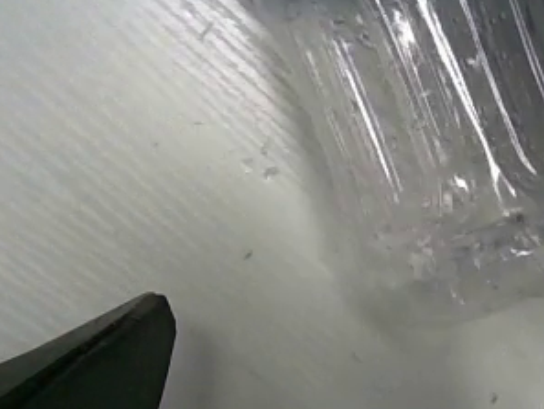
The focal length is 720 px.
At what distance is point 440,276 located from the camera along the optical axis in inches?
7.55

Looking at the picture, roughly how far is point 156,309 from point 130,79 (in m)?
0.074

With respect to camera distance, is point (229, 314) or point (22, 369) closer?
point (22, 369)

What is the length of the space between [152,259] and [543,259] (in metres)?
0.107

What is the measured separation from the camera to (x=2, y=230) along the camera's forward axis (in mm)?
199

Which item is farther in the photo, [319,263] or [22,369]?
[319,263]

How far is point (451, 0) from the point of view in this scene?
0.493 feet

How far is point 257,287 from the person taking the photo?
0.198m

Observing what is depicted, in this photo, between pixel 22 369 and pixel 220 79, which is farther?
pixel 220 79

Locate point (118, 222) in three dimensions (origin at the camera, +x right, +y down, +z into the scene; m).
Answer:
(-0.040, 0.005, 0.198)

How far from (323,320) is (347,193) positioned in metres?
0.036

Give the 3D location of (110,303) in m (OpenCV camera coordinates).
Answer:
(-0.042, 0.026, 0.199)

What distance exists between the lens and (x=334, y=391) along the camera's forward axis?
0.199 m

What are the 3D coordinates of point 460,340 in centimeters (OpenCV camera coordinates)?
(5.4, 3.9, 19.8)

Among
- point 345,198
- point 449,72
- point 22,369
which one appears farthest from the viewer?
point 345,198

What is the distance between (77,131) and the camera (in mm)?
198

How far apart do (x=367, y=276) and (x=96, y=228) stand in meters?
0.073

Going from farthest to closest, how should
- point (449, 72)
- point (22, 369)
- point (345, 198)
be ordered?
point (345, 198) → point (449, 72) → point (22, 369)

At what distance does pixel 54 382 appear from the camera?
105mm

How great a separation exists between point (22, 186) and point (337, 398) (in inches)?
3.97

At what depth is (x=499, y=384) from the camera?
19.8cm

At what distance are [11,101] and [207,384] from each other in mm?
89

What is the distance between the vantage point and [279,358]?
0.653 feet
